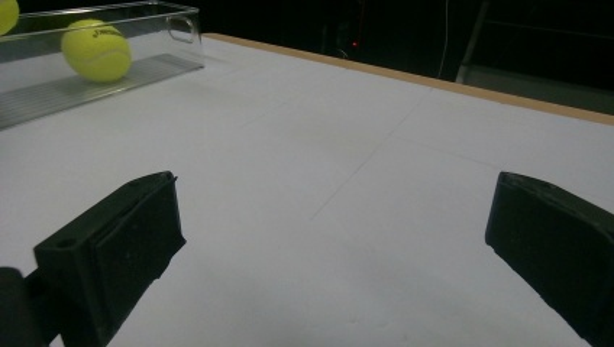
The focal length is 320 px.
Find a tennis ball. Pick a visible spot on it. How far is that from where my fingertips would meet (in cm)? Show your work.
Where the fingertips would meet: at (331, 191), depth ≈ 11.2 cm
Tennis ball: at (94, 44), depth ≈ 30.8 cm
Ahead = object depth - fingertip depth = 30.8 - 11.2 = 19.6 cm
Right of the fingertips ≈ -21.7 cm
Down from the fingertips ≈ -13.4 cm
Total distance = √(ahead² + right² + down²) = √(19.6² + (-21.7)² + (-13.4)²) = 32.2 cm
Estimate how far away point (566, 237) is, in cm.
6.8
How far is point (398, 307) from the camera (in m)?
0.153
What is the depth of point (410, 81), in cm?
43.4
